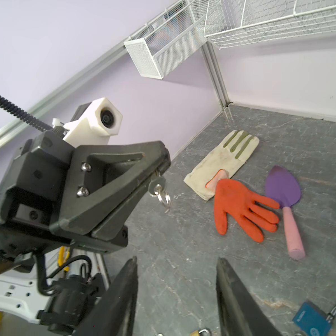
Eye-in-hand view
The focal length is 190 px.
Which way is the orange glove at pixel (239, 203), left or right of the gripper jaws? Right.
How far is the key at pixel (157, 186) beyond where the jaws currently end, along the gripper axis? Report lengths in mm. Approximately 52 millimeters.
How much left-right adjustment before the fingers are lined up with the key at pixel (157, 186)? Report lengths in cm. Left by 1.2 centimeters.
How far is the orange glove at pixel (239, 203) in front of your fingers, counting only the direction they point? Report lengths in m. Approximately 0.298 meters.
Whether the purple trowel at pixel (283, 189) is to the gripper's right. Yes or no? Yes.
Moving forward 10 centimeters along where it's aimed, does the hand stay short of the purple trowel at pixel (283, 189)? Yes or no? Yes.
